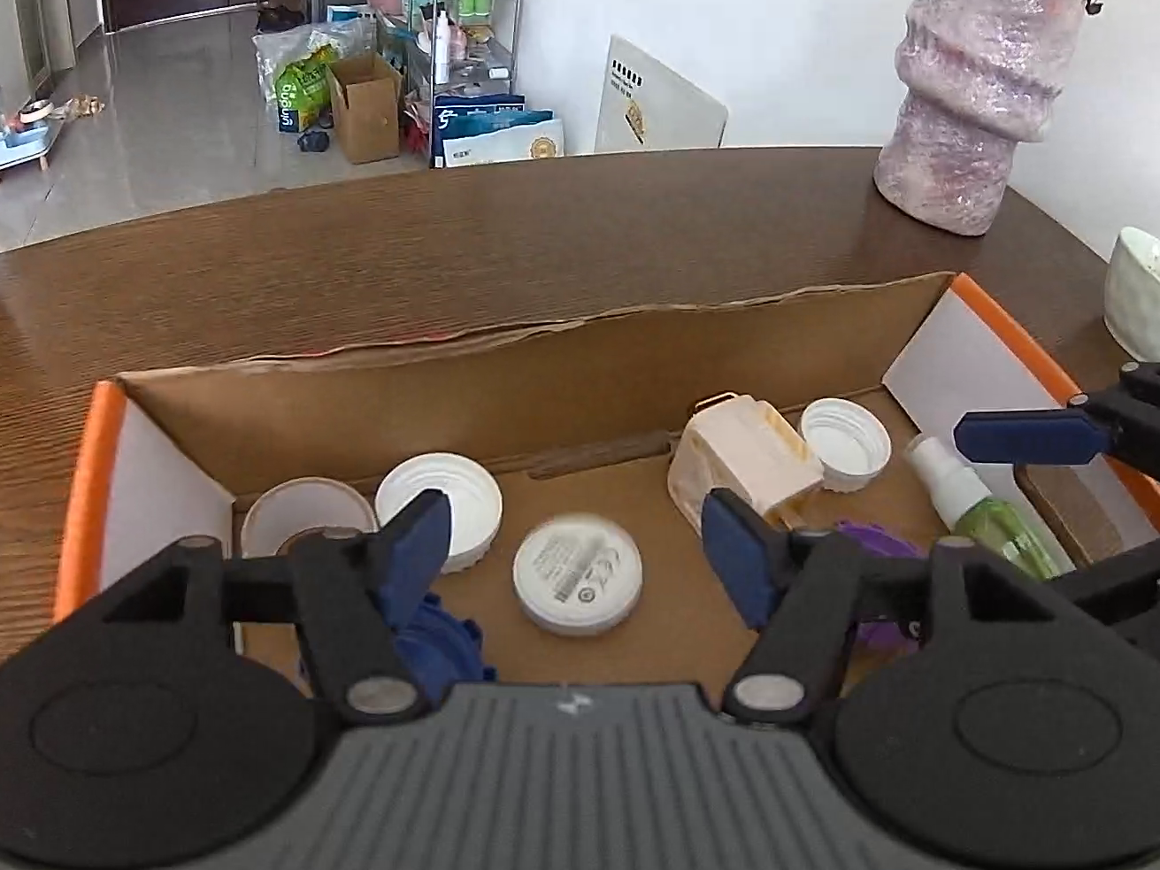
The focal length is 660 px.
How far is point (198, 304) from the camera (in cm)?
28.3
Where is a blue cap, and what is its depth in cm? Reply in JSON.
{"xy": [441, 643], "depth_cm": 16.4}
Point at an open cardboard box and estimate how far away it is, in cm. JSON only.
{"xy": [495, 342], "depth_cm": 19.4}
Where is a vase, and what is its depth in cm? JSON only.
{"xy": [981, 77], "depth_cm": 36.3}
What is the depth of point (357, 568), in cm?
9.3
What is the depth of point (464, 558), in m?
0.196
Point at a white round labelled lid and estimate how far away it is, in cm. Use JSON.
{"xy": [579, 586], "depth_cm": 19.4}
